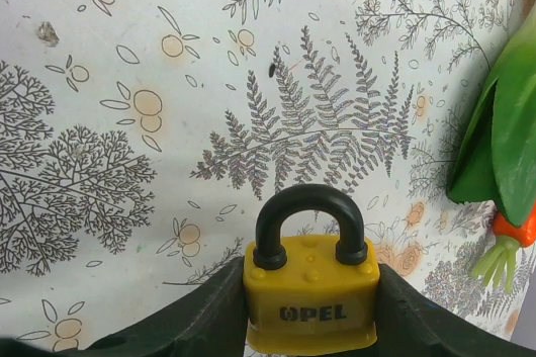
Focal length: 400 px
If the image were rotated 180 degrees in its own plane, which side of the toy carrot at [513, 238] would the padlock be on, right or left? right
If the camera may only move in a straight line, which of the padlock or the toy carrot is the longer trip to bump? the toy carrot
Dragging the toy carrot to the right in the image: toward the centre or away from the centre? away from the centre
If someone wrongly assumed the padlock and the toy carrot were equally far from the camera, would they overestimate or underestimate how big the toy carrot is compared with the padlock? underestimate
